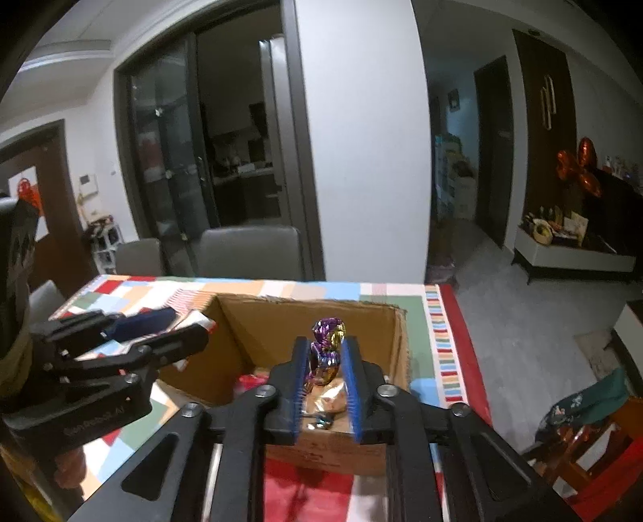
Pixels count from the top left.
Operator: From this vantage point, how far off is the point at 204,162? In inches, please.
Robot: 53.4 inches
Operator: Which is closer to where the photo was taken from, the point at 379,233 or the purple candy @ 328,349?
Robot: the purple candy @ 328,349
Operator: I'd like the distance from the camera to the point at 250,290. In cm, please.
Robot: 59.5 centimeters
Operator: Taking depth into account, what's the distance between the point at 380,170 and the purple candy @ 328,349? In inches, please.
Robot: 47.0 inches
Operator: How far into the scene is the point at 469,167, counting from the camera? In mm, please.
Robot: 2826 millimeters
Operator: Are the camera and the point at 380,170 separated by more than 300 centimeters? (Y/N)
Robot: N
